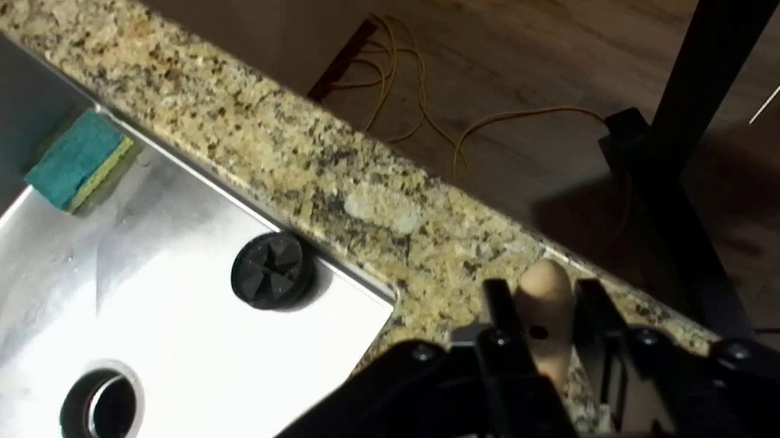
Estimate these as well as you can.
Q1. How much is the width of the black stopper? Tell me briefly.
A1. Approximately 8.8 centimetres.

Q2. How much is the width of the sponge? Tell me briefly.
A2. Approximately 8.0 centimetres.

Q3. Now find how far the spoon located at column 546, row 292 is from the steel sink located at column 216, row 354. Tell me briefly.
A3. Around 50.9 centimetres.

Q4. If I'm looking through this camera, how far away is the black stopper? Tell me briefly.
A4. About 56.3 centimetres from the camera.

